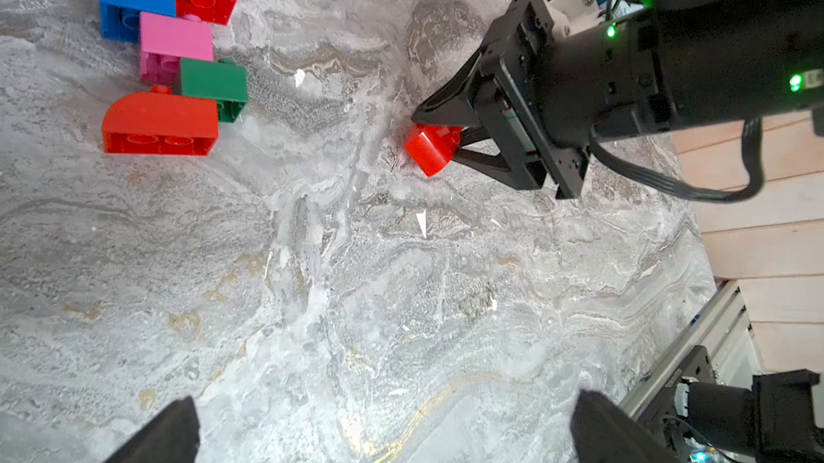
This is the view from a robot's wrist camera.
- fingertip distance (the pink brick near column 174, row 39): 18.5 cm.
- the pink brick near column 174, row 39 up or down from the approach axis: Up.
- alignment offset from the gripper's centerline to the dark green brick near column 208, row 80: Left by 8.9 cm, then up by 4.6 cm.
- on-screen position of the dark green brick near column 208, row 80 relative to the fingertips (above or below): Above.
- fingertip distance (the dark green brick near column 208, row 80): 16.9 cm.
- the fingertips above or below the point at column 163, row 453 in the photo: Above.
